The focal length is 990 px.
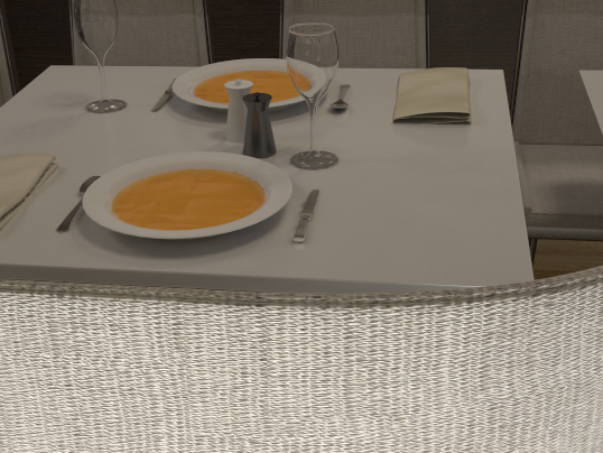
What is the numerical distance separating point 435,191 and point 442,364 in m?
0.96

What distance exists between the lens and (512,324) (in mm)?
626

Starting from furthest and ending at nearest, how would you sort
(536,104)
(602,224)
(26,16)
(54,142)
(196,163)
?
(26,16)
(536,104)
(602,224)
(54,142)
(196,163)

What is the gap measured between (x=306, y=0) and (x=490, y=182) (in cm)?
107

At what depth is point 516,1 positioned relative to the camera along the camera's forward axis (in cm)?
347

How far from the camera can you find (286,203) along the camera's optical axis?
1.54 m

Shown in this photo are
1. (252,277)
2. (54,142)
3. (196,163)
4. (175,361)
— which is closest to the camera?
(175,361)

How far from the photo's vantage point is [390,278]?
132cm

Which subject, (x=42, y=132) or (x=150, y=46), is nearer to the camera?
(x=42, y=132)

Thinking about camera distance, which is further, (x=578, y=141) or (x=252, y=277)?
(x=578, y=141)

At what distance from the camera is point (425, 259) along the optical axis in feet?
4.49

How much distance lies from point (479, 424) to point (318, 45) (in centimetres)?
101

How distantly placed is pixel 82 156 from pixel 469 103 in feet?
2.36

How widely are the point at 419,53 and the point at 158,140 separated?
929mm

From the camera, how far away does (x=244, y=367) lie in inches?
24.8

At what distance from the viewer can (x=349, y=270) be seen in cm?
134

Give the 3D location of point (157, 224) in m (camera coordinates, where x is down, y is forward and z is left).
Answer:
(0.00, 1.44, 0.21)

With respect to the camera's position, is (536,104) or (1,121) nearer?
(1,121)

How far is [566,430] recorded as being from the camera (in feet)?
2.22

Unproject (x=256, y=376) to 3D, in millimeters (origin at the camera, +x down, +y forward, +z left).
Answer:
(95, 632, 29)

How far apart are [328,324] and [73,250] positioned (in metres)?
0.87

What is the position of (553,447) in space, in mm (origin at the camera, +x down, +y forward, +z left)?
(150, 681, -170)

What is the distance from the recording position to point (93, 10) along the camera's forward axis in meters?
1.86
